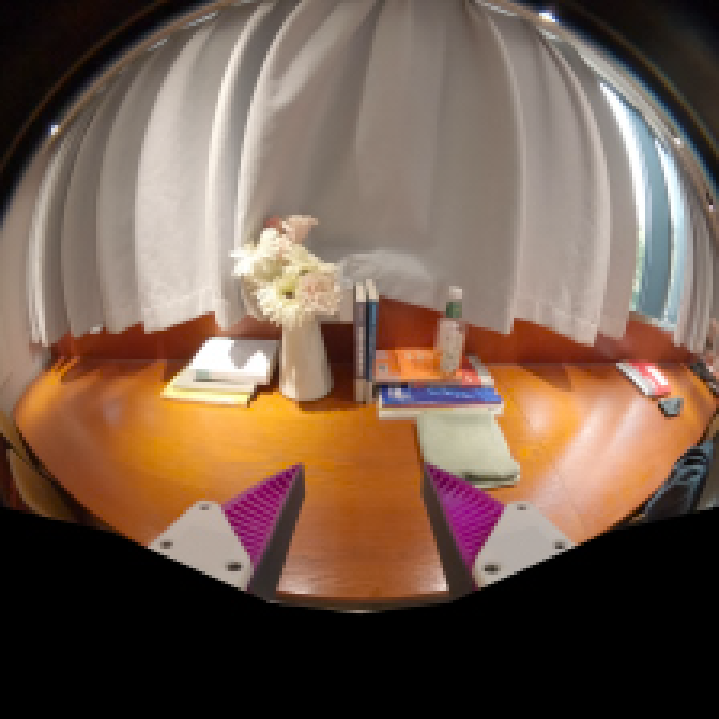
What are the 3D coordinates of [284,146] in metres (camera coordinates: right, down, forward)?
(-0.154, -0.430, 0.429)

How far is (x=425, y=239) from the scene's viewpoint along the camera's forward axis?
2.093 ft

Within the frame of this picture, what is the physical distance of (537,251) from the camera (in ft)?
1.970

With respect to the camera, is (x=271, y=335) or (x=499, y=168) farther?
(x=271, y=335)

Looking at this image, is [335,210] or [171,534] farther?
[335,210]

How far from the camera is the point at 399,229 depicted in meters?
0.626

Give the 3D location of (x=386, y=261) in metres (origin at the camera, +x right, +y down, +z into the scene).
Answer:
(0.065, -0.237, 0.657)

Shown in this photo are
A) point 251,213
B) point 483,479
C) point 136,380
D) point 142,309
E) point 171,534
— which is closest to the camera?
point 171,534

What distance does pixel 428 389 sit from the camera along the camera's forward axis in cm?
63.3

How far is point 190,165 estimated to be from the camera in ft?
1.544

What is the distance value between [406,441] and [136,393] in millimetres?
767

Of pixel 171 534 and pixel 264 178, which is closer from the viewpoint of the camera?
pixel 171 534

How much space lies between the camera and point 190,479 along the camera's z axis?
1.358ft

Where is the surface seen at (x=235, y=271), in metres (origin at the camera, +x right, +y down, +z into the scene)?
(-0.234, -0.165, 0.475)

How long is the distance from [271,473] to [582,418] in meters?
0.742

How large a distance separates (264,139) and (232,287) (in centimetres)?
32.5

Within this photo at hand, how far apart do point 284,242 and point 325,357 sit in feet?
0.904

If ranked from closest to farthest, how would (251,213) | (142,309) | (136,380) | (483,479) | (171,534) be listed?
(171,534) < (483,479) < (251,213) < (142,309) < (136,380)

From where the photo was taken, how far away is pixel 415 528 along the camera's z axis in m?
0.361

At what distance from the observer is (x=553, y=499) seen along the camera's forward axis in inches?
14.35

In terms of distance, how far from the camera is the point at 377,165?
0.527 metres

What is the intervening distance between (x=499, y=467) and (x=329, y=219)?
0.644 metres

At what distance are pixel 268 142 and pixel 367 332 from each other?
1.440 feet
